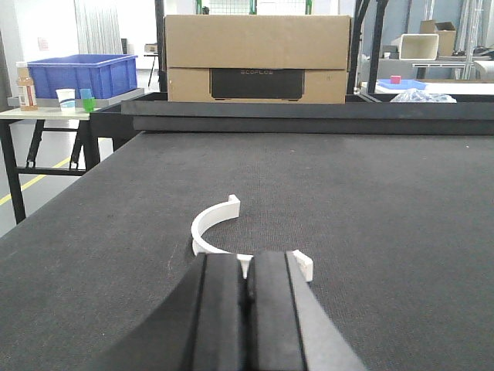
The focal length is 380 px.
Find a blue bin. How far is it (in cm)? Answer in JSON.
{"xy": [106, 73], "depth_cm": 158.4}
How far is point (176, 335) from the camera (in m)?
0.08
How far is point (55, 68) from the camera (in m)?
1.55
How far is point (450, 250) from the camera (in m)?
0.45
